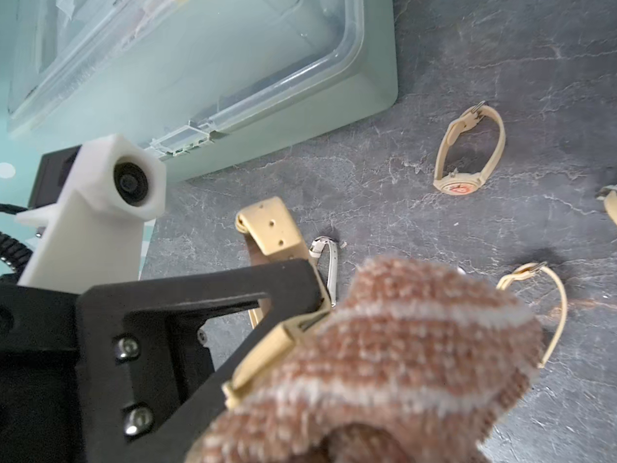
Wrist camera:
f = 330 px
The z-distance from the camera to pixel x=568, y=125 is twenty-three centimetres.
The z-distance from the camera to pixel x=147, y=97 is thirty-four centimetres.
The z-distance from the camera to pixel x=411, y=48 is thirty-four centimetres.
